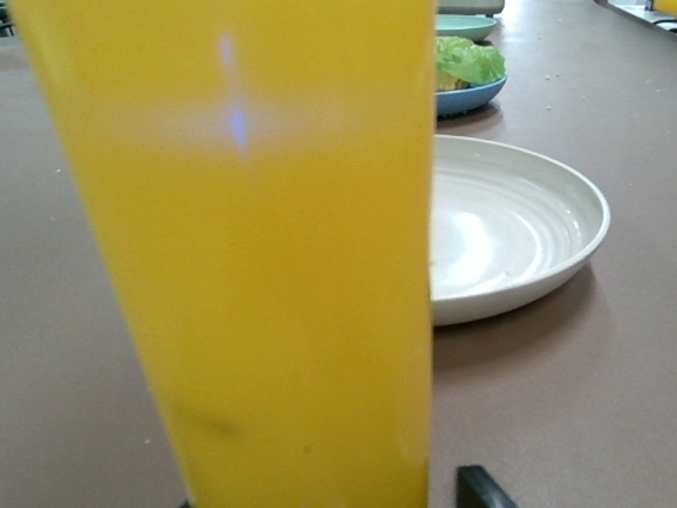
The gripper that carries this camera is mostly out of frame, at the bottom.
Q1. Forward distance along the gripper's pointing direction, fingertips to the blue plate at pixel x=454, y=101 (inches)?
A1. 13 inches

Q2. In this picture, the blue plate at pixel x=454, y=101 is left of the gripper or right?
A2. right

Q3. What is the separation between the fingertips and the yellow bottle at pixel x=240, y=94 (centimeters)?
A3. 14 centimeters

